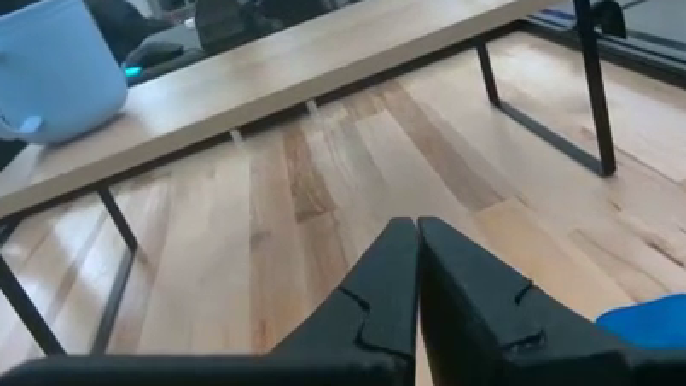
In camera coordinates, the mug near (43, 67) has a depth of thirty-four centimetres.
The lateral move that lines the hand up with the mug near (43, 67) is twenty-one centimetres left.
